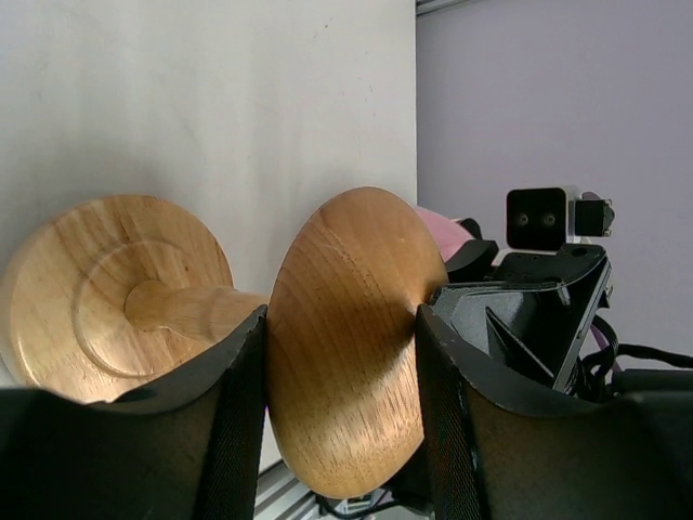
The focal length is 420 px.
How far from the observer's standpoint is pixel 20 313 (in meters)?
0.225

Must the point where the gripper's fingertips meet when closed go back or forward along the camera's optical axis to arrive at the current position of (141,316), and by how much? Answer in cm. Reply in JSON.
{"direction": "forward", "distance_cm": 11.2}

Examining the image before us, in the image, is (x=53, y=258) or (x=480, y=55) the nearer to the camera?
(x=53, y=258)

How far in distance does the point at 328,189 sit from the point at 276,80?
14.1 centimetres

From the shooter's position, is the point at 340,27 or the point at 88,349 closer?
the point at 88,349

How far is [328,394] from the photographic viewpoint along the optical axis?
131 mm

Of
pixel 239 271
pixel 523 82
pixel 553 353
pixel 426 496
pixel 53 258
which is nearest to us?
pixel 553 353

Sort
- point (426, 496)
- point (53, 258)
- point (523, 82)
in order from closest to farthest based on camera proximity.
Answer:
1. point (53, 258)
2. point (426, 496)
3. point (523, 82)

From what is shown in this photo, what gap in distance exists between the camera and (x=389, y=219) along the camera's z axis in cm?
15.3

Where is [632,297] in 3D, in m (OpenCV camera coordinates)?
(0.455, 0.062, 0.677)

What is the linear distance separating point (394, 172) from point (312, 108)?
0.231m

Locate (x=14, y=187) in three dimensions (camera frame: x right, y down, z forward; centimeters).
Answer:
(-20.1, -4.2, 24.7)

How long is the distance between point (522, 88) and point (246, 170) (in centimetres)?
57.9

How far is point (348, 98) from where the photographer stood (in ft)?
1.887

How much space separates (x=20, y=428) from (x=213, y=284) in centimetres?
29.4

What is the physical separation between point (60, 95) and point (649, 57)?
790mm

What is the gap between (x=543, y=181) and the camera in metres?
0.742

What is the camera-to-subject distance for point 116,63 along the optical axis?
0.300 m

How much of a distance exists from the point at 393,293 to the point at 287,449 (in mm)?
60

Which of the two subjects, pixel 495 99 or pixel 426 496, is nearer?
pixel 426 496

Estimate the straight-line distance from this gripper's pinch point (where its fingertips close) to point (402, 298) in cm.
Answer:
2.0

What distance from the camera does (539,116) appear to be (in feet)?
2.433

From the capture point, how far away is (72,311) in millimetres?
241

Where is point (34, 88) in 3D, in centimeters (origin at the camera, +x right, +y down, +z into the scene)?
(-19.5, -10.5, 25.6)

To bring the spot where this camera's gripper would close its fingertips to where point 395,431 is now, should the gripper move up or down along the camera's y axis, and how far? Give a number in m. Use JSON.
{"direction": "down", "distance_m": 0.041}

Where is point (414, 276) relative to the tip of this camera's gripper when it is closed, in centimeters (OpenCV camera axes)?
(2.4, -1.1, 0.1)

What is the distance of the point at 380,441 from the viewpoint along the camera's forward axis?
0.140 metres
